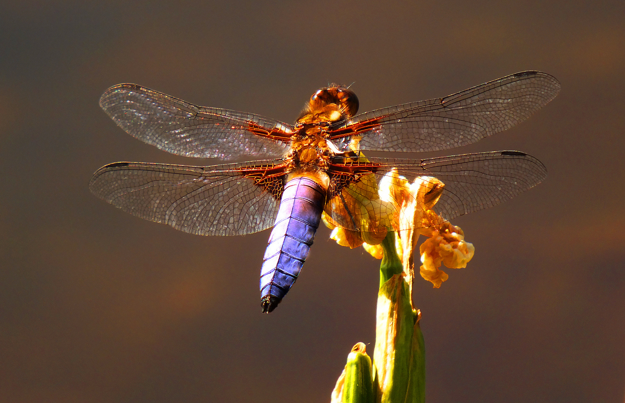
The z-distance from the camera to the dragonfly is 10.9 centimeters.
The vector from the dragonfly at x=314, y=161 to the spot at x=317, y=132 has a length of 0.5 centimeters.
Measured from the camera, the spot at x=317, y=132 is 11.2 centimeters away.
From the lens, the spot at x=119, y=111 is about 12.4 centimeters away.
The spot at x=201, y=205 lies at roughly 11.5 centimeters from the camera.
